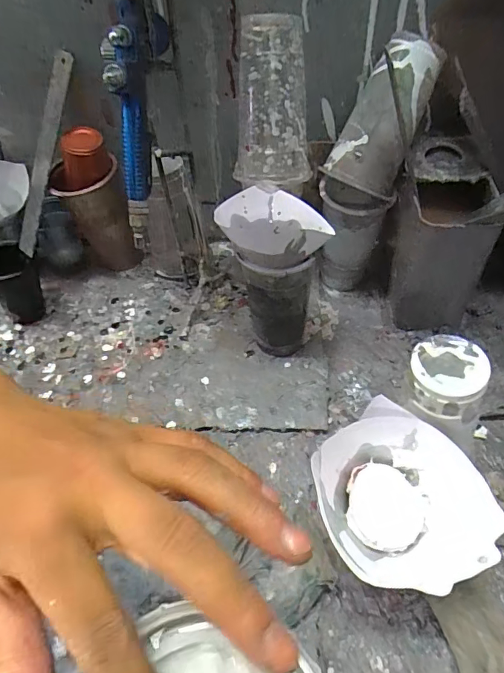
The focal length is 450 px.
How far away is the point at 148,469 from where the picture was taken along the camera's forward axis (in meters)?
0.179

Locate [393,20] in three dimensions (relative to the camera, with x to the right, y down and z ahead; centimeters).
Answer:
(15.4, -34.6, 47.2)

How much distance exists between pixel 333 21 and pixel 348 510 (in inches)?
19.76

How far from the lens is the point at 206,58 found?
0.514 meters

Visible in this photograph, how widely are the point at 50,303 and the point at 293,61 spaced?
45.9cm

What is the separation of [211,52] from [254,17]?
0.335 feet

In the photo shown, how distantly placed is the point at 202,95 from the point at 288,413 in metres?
0.396

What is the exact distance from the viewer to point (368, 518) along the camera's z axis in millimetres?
357

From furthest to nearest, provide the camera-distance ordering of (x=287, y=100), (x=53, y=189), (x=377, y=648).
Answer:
(x=53, y=189), (x=287, y=100), (x=377, y=648)

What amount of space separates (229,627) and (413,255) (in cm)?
43.4

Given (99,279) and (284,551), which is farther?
(99,279)

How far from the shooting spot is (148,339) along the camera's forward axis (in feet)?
1.961

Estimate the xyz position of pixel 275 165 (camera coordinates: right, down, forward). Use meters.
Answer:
(0.026, -0.188, 0.487)

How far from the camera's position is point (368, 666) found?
401 millimetres

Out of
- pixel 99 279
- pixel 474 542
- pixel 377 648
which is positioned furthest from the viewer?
pixel 99 279

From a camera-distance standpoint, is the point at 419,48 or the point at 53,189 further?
the point at 53,189

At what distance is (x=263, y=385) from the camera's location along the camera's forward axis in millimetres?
548

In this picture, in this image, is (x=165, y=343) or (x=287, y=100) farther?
(x=165, y=343)

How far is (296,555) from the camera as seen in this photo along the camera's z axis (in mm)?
165

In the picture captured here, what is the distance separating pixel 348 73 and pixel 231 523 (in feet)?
1.739

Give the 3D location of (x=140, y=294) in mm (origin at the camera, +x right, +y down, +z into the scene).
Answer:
(-158, -61, 644)

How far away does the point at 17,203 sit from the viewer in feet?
2.038

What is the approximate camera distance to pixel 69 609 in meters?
0.158
